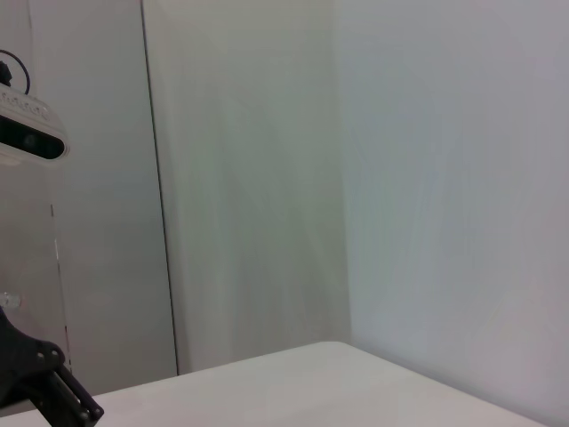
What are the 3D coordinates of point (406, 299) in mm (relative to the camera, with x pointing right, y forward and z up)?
(140, 651, -101)

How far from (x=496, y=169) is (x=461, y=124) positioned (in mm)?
61

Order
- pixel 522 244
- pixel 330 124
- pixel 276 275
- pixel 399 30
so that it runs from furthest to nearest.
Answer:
1. pixel 276 275
2. pixel 330 124
3. pixel 399 30
4. pixel 522 244

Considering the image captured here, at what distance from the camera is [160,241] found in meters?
1.728

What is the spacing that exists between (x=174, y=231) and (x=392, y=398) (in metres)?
1.162

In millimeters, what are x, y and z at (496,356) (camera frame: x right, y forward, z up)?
(208, 548, -142)

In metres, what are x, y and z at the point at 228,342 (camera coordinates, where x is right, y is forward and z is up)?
(-0.162, 1.421, -0.334)

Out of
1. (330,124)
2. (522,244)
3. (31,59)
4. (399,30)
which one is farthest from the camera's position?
(31,59)

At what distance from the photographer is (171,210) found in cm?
166.4

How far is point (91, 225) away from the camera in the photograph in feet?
5.310

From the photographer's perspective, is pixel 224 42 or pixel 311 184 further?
pixel 224 42

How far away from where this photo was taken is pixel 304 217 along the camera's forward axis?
1.074 m

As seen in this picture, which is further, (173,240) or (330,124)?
(173,240)

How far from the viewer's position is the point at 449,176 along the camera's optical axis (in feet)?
1.879

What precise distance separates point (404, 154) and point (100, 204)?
1227 millimetres

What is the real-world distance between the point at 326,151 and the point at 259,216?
296mm

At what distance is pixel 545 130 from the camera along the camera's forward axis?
477 millimetres

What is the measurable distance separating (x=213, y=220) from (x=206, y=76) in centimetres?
36.9

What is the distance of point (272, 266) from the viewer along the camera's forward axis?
119.5 cm

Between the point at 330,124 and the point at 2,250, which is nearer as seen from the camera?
the point at 330,124

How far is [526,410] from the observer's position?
52.5 cm

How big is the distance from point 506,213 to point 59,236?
1381mm

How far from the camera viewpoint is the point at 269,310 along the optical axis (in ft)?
4.021
